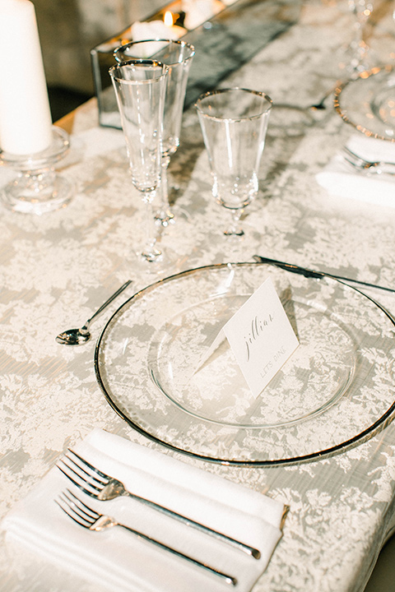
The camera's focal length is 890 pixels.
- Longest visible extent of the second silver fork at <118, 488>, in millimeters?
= 188
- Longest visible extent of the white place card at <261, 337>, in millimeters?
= 113
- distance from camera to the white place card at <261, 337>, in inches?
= 32.9
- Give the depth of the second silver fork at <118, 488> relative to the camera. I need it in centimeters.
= 74.3
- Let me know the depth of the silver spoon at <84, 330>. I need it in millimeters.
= 909
